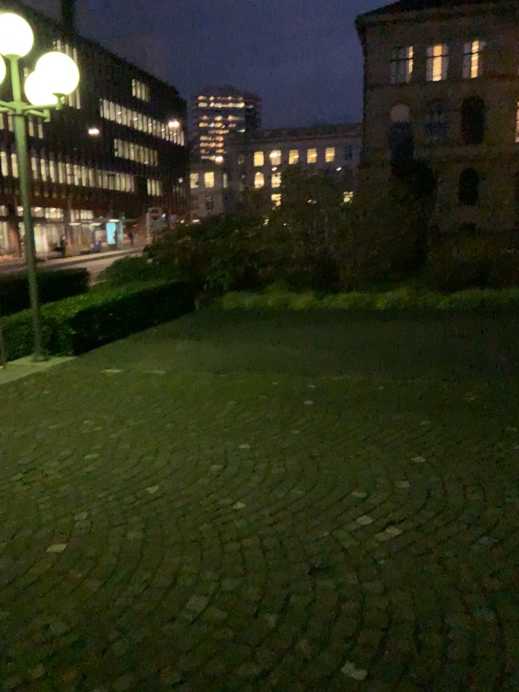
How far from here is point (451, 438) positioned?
4242 mm

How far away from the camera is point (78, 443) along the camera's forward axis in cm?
443

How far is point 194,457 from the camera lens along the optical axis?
4066 mm

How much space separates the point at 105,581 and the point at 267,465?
1.47 metres

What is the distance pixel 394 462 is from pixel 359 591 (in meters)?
1.48

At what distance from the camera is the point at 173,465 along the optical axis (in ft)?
12.9

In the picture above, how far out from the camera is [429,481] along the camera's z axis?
3.55 meters

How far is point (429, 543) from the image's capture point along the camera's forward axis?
2854 mm

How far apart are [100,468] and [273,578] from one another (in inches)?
69.6

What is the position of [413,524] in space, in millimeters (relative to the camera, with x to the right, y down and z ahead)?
(819, 981, 3041)

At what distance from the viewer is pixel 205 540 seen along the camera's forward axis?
2.97 m

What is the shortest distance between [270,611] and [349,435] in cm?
213

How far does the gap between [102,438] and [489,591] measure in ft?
9.96

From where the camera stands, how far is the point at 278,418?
15.7ft

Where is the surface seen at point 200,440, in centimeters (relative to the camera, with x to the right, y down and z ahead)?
(-44, 78, 438)

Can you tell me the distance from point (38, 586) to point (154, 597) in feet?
1.84

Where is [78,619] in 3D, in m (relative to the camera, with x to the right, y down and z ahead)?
(-0.75, 1.16, 2.39)

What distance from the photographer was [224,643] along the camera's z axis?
86.7 inches
